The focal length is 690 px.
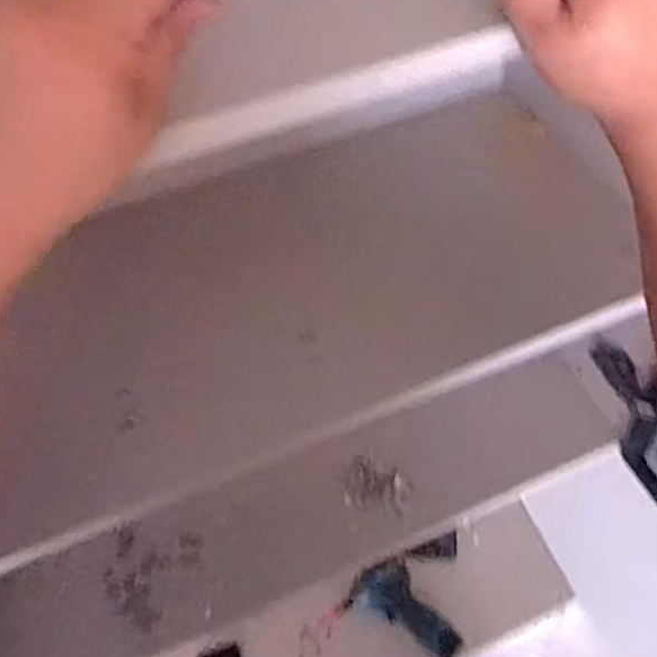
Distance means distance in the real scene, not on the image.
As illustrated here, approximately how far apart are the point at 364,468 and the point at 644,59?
2.012 feet

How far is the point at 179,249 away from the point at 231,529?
0.33 meters

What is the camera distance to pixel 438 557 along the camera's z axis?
4.478ft

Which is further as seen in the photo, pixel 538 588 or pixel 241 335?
pixel 538 588

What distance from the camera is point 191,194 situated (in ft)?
2.39

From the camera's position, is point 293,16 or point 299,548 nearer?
point 293,16

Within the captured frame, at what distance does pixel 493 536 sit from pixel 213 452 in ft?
2.45

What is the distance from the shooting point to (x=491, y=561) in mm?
1344

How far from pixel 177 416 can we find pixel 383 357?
24.5 cm

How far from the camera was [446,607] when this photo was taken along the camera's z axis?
1.34m

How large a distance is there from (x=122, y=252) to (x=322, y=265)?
225 millimetres

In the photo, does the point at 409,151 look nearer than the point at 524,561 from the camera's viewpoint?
Yes

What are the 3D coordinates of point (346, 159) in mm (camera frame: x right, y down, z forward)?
(20, -192, 771)

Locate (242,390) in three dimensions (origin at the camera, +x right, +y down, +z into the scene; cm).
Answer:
(-9.6, 6.7, 80.2)

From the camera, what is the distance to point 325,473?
0.84 metres

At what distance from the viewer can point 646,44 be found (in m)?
0.30

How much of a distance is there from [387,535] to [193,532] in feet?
0.72

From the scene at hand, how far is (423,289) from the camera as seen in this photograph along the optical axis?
83.9 cm

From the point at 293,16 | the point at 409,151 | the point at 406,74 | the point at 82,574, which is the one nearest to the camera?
the point at 406,74

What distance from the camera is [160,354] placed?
759mm

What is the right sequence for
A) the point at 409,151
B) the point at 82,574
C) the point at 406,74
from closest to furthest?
the point at 406,74 < the point at 409,151 < the point at 82,574

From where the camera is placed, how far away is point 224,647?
1.33 metres

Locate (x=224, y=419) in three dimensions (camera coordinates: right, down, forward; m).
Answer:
(-0.115, 0.099, 0.797)
